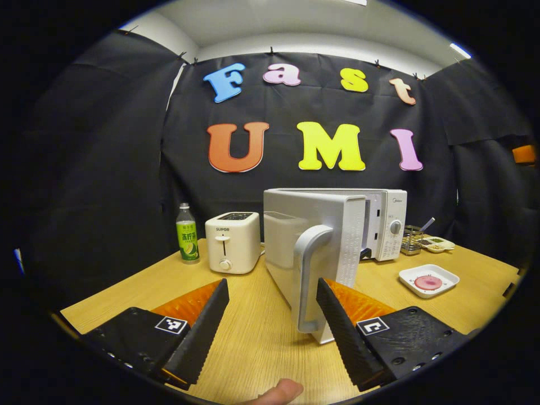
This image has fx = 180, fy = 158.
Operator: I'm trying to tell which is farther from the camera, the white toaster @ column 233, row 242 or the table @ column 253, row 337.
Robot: The white toaster.
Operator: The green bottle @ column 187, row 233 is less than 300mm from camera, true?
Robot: No.
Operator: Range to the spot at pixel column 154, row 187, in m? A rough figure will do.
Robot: 0.76m.
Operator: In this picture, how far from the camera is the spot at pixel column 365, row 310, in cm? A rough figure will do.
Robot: 8cm.
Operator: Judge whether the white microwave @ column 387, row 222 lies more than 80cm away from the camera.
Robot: No.
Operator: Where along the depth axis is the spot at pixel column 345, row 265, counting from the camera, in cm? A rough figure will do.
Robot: 15cm.
